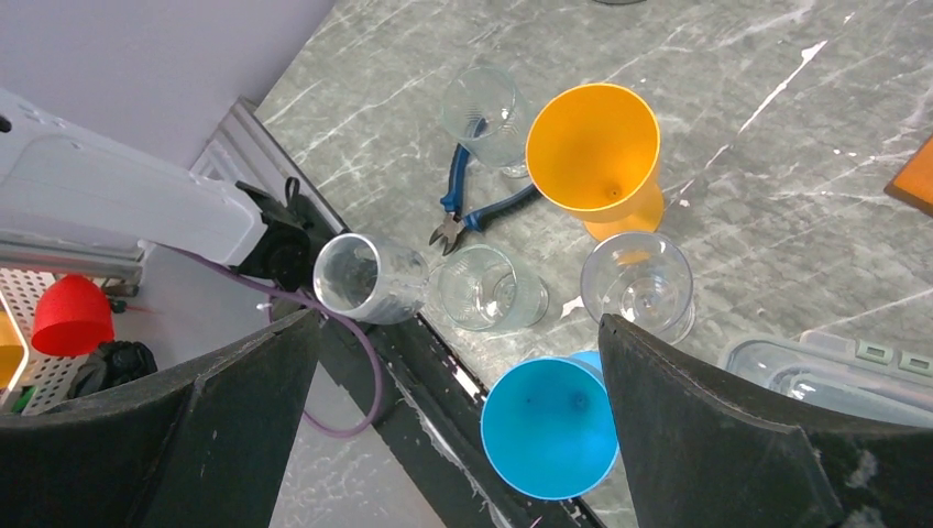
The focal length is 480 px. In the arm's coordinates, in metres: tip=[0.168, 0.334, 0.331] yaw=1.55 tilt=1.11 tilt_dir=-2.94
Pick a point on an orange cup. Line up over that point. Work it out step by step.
Orange cup: at (594, 136)
Spot straight below the gripper: (615, 342)
Gap right in the picture ≈ 0.012 m (as if seen from straight overhead; perspective puts the point's pixel left of the landing spot)
Gap up in the picture ≈ 0.146 m
Picture right, in the arm's axes = (cos(yaw), sin(yaw)) = (cos(1.55), sin(1.55)) = (0.021, 1.000)
Picture up, in the arm's axes = (-sin(yaw), cos(yaw)) = (-1.000, 0.021)
Move = gap right × picture right + gap up × picture up = 0.012 × (0.021, 1.000) + 0.146 × (-1.000, 0.021) = (-0.146, 0.015) m
Goal = tip + move = (0.168, 0.334) + (-0.146, 0.015) = (0.022, 0.349) m
Length of the move = √((-0.146)² + 0.015²) = 0.147 m
Lined up before the move (within 0.02 m)? 0.147 ≥ 0.02, so no
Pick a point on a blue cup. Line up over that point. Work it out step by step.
Blue cup: at (546, 422)
Spot straight below the gripper: (615, 342)
Gap right in the picture ≈ -0.040 m
Gap up in the picture ≈ -0.060 m
Picture right, in the arm's axes = (cos(yaw), sin(yaw)) = (cos(1.55), sin(1.55)) = (0.021, 1.000)
Picture up, in the arm's axes = (-sin(yaw), cos(yaw)) = (-1.000, 0.021)
Move = gap right × picture right + gap up × picture up = -0.040 × (0.021, 1.000) + (-0.060) × (-1.000, 0.021) = (0.059, -0.041) m
Goal = tip + move = (0.168, 0.334) + (0.059, -0.041) = (0.227, 0.293) m
Length of the move = √(0.059² + (-0.041)²) = 0.072 m
Lined up before the move (within 0.02 m)? 0.072 ≥ 0.02, so no
